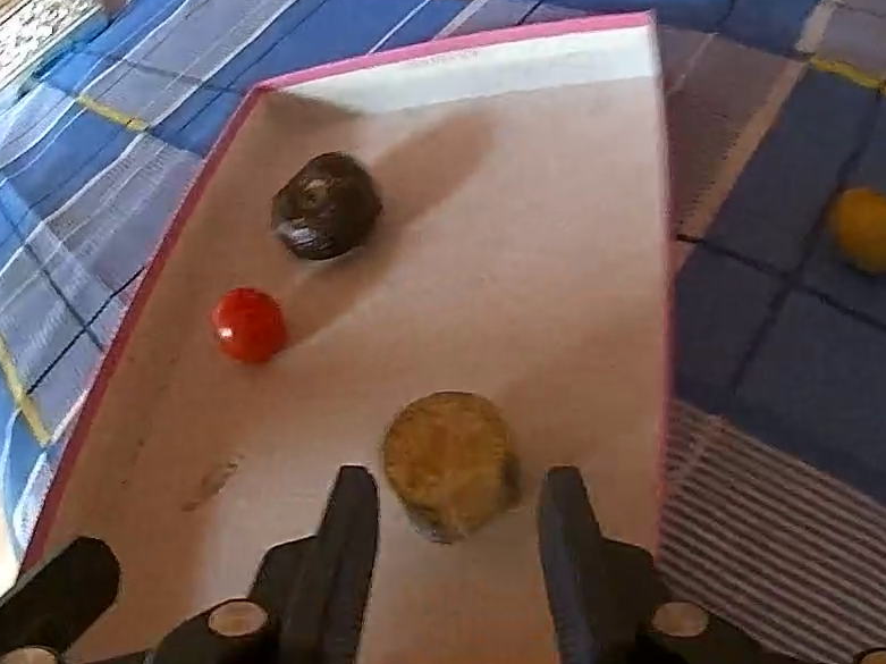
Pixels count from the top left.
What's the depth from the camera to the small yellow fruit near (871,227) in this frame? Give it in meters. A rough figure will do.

It's roughly 0.18m from the lens.

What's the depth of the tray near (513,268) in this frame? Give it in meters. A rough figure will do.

It's roughly 0.23m from the lens.

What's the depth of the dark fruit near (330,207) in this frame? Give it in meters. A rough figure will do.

It's roughly 0.25m from the lens.

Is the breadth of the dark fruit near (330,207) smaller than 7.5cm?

yep

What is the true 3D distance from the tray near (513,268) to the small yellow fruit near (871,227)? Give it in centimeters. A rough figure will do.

Looks like 12cm.

